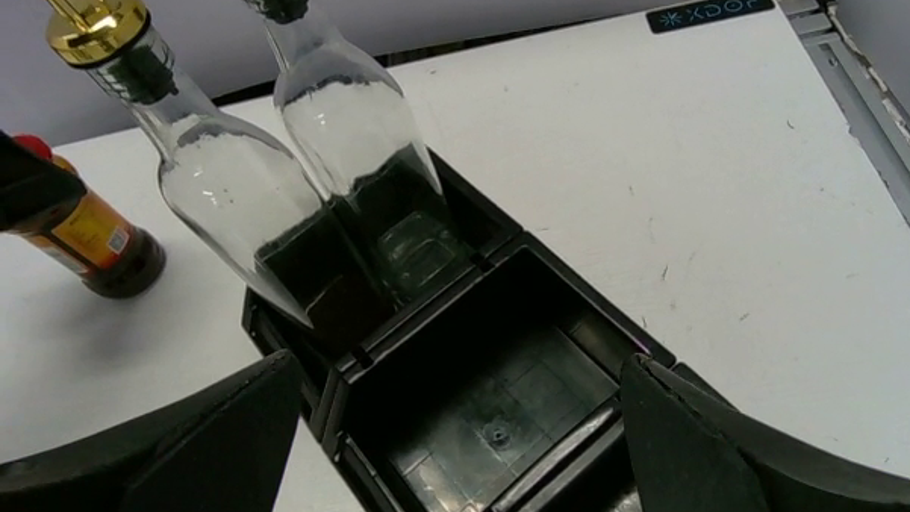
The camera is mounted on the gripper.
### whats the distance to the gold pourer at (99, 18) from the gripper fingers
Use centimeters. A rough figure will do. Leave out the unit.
18

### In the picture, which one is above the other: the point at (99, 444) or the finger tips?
the finger tips

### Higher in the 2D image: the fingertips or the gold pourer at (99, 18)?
the gold pourer at (99, 18)

